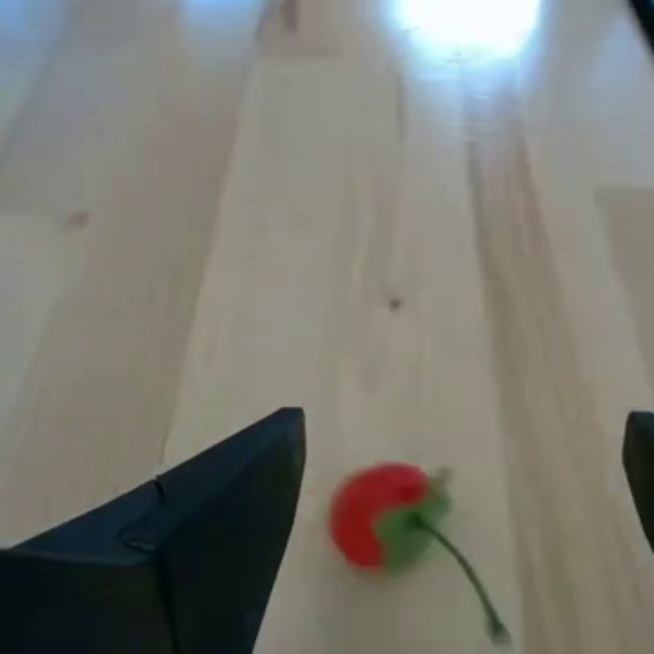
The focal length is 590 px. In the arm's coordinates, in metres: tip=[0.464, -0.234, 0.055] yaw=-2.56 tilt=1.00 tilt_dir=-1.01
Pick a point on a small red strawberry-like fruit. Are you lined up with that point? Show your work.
Small red strawberry-like fruit: at (371, 515)
Where the gripper would land, going straight down: (444, 526)
Offset right in the picture ≈ -0.019 m
Offset up in the picture ≈ 0.000 m
Picture right, in the arm's axes = (cos(yaw), sin(yaw)) = (cos(-2.56), sin(-2.56)) = (-0.836, -0.549)
Picture up, in the arm's axes = (-sin(yaw), cos(yaw)) = (0.549, -0.836)
Move = offset right × picture right + offset up × picture up = -0.019 × (-0.836, -0.549) + 0.000 × (0.549, -0.836) = (0.016, 0.010) m
Target = tip + move = (0.464, -0.234) + (0.016, 0.010) = (0.480, -0.224) m
Distance to move = √(0.016² + 0.010²) = 0.019 m
Lined up (within 0.02 m)? 0.019 < 0.02, so yes
